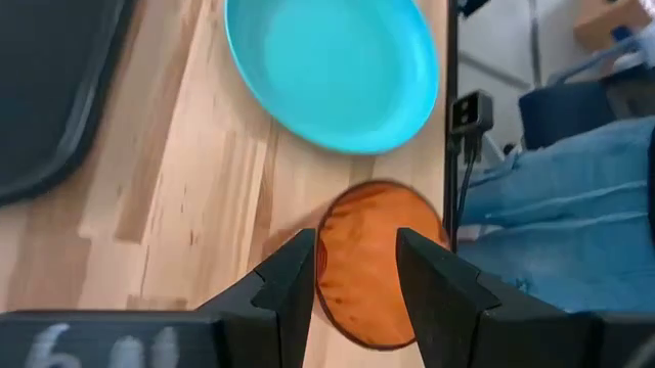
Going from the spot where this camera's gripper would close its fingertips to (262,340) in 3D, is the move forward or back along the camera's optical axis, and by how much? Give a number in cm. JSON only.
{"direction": "back", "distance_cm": 6.0}

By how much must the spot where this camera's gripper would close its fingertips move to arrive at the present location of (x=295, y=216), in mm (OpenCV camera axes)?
(-44, 9, 215)

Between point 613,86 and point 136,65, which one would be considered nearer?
point 136,65

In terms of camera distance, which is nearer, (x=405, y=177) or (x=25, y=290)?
(x=25, y=290)

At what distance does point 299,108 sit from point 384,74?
127mm

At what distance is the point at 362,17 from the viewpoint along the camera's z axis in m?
0.405

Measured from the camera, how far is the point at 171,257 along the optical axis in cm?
27.1

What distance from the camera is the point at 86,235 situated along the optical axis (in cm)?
24.8

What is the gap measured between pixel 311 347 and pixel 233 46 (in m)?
0.282

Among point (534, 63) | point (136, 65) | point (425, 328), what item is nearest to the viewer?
point (425, 328)

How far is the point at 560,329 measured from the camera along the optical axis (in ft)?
0.138

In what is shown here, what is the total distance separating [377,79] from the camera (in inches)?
15.51

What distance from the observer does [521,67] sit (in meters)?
2.089

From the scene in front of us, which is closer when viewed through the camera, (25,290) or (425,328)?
(425,328)

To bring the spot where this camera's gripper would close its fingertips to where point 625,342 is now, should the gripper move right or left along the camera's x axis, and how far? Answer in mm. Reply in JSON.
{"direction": "right", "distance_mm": 23}

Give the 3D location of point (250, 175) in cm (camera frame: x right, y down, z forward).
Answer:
(-7.5, -1.1, 31.3)

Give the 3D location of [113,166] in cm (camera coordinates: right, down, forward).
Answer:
(-17.5, -1.7, 26.5)

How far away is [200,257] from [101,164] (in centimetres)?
10.7

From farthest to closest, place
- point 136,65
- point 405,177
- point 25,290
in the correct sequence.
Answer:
1. point 405,177
2. point 136,65
3. point 25,290

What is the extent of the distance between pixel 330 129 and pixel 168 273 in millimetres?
202

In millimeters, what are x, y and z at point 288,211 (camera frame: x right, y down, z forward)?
(-41, 23, 322)

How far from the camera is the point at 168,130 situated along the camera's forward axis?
28.9cm

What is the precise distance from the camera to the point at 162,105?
0.952ft

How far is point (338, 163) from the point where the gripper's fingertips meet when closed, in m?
0.251

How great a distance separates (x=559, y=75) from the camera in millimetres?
1267

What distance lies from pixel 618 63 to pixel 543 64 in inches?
46.26

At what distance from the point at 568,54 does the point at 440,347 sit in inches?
119.44
